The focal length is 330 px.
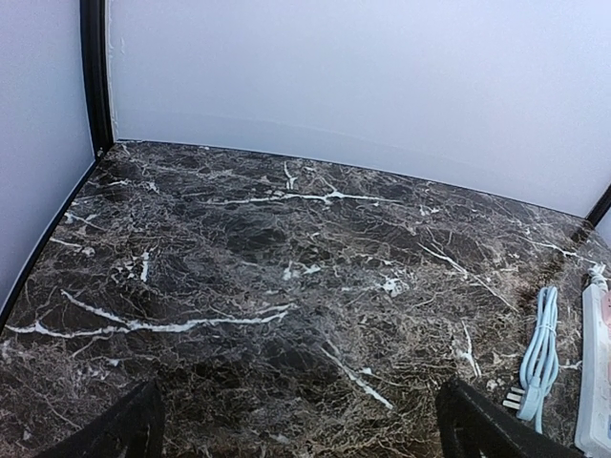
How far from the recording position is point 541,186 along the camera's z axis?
602mm

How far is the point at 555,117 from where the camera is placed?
19.16 inches

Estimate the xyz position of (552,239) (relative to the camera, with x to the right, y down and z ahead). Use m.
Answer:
(0.504, 0.018, 0.513)

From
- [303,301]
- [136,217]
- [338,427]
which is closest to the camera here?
[338,427]

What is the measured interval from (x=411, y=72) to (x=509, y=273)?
0.338m

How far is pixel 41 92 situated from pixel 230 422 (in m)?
0.429

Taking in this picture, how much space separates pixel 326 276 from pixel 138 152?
33.9 cm

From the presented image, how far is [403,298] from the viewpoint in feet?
1.126

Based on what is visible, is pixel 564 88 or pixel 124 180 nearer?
pixel 124 180

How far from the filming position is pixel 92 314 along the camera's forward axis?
0.841ft

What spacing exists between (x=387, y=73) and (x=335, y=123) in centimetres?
11.6

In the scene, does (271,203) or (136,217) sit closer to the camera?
(136,217)

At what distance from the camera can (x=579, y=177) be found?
58.4 centimetres

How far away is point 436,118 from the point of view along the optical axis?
1.645ft

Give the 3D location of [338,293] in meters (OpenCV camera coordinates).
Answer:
(0.042, 0.065, 0.333)

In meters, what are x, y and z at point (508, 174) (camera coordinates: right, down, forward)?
(0.438, -0.116, 0.578)

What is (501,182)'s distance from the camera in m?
0.592

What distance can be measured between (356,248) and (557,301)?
0.339m

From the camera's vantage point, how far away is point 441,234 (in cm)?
44.2

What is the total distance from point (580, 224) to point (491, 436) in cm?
85.8

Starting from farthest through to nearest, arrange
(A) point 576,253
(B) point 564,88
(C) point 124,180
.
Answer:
(A) point 576,253 > (B) point 564,88 > (C) point 124,180

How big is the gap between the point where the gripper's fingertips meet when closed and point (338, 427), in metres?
0.176

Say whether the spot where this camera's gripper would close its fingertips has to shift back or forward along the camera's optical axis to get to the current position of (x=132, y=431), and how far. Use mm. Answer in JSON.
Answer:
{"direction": "back", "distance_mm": 25}

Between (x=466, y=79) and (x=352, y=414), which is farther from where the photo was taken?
(x=466, y=79)

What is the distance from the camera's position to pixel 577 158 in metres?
0.549

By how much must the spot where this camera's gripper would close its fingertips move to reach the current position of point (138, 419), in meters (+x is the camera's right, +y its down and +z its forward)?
(-0.046, -0.003, -0.021)

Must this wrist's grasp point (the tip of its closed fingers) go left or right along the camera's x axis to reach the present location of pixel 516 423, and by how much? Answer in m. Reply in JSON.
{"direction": "right", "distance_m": 0.053}
